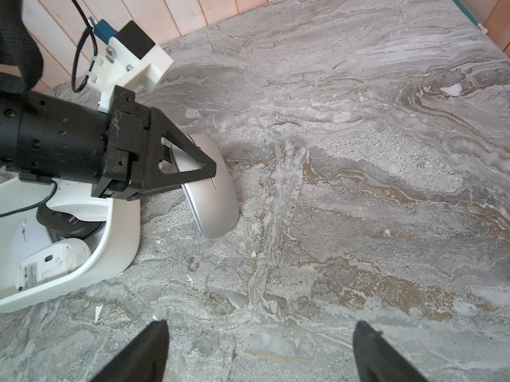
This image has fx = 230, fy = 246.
> Approach-axis distance from fingertips to the storage box at (51,290), please. Tell me briefly.
131 mm or so.
> Approach-axis distance from fingertips to the black mouse at (69,222), please. Tell me briefly.
207 mm or so.
> Approach-axis distance from fingertips to the silver mouse at (212,204), please. Tell me briefly.
162 mm or so.
> Approach-axis distance from fingertips to the white mouse at (51,262), please. Tell me briefly.
160 mm or so.
> Should the TCP slide left or right to align with the black mouse at (69,222)? Tell me briefly.
Left, that's it.
